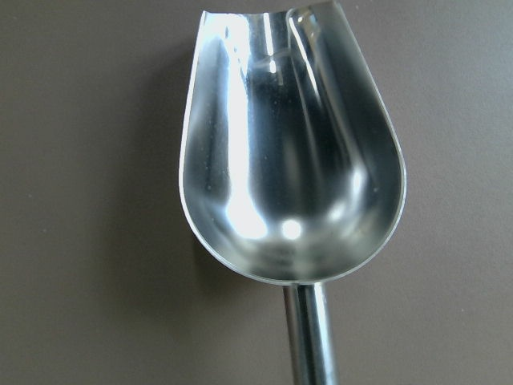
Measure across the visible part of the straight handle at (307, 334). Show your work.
Actual span ~ 2.1 cm
Edge pixels: (290, 337), (330, 332)
Apparent span = sqrt((330 - 290)**2 + (337 - 332)**2) = 40 px
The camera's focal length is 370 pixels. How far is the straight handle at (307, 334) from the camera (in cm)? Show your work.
Distance = focal length * actual span / apparent span = 370 * 2.1 / 40 = 19.4 cm
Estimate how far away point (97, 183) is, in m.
0.197
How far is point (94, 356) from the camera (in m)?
0.191
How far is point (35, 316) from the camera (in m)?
0.192
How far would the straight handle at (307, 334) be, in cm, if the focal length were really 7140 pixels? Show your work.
Distance = focal length * actual span / apparent span = 7140 * 2.1 / 40 = 374.9 cm
